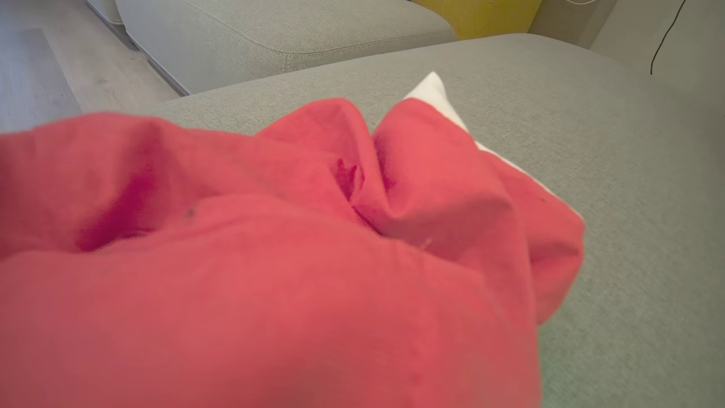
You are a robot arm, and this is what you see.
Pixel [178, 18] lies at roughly 66.1 cm from the camera.
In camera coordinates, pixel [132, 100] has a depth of 94.2 cm.
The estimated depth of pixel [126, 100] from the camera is 94.0 cm.
